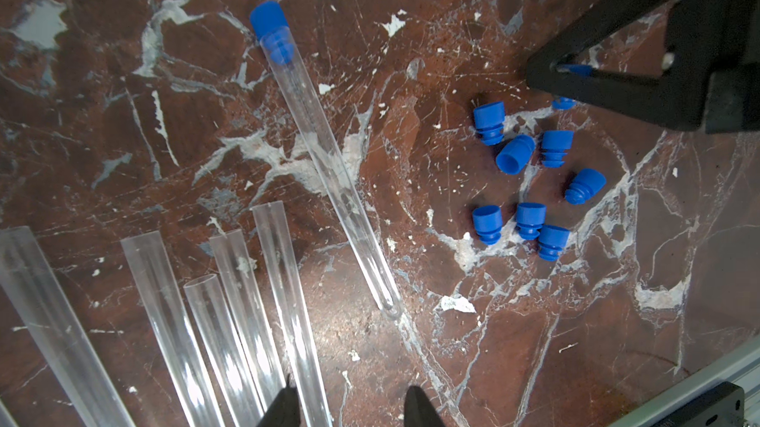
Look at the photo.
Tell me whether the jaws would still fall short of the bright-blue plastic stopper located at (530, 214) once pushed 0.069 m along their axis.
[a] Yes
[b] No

a

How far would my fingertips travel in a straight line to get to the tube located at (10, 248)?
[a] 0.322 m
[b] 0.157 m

b

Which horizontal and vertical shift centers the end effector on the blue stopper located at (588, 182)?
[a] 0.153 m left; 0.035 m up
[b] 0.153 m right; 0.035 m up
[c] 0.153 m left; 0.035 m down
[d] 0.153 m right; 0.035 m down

b

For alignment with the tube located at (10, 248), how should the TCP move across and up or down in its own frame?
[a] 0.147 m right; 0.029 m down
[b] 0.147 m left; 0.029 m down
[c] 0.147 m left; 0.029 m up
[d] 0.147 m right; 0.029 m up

c

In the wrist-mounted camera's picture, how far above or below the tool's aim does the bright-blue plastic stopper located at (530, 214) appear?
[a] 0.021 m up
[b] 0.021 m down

a

